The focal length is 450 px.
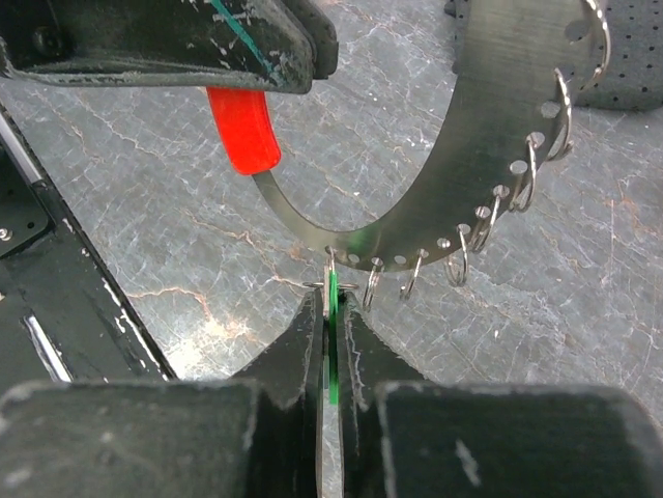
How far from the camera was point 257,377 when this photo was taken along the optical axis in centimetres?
7.9

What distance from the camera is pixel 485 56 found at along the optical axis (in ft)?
0.32

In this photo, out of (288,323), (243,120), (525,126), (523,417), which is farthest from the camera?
(288,323)

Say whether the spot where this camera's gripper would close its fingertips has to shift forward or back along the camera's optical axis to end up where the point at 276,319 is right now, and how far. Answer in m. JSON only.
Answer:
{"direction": "forward", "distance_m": 0.219}

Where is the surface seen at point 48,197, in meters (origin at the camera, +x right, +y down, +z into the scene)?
(-0.255, -0.046, 0.402)

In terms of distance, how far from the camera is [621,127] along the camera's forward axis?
0.43 meters

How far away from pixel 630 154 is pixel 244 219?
36.7 centimetres

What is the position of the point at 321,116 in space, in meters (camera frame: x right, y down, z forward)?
(-0.009, -0.127, 0.431)

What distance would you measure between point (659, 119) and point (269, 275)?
0.41m

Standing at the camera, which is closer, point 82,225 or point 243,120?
point 243,120

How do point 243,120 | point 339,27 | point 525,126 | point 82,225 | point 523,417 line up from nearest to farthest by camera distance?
1. point 523,417
2. point 525,126
3. point 243,120
4. point 82,225
5. point 339,27

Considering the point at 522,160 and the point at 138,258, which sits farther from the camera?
the point at 138,258

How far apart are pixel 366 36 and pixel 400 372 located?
1.484 feet

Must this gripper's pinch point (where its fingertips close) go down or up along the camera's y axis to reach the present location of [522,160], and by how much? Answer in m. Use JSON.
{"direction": "up", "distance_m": 0.038}

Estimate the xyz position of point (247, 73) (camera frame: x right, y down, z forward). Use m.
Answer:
(-0.021, -0.043, 0.110)

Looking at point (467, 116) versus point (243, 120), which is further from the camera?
point (243, 120)

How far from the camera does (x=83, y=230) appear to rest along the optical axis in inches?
15.71

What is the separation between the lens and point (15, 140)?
41.9 centimetres

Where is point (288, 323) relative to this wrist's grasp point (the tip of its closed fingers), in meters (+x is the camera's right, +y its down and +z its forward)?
(-0.035, 0.043, 0.218)

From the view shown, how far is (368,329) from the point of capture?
0.353ft

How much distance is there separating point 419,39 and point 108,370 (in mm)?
425

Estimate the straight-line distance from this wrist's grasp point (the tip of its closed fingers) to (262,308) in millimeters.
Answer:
232

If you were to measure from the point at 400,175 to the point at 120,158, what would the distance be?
0.26 meters

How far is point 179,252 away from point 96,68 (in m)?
0.28

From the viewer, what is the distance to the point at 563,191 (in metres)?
0.41

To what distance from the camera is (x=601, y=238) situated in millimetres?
391

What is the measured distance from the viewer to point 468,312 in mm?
370
